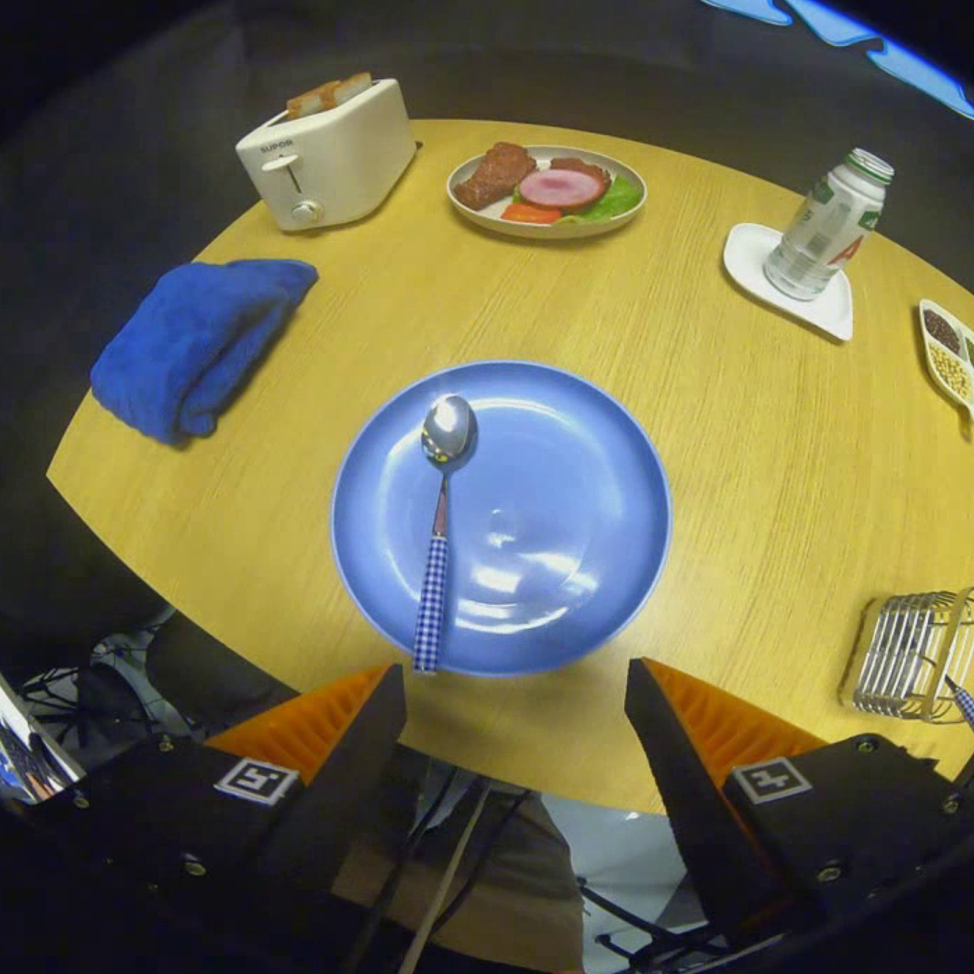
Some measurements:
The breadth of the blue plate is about 21.1 centimeters.
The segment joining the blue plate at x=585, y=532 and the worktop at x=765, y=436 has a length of 16.2 centimeters.
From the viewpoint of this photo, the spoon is 27.9 centimeters away.
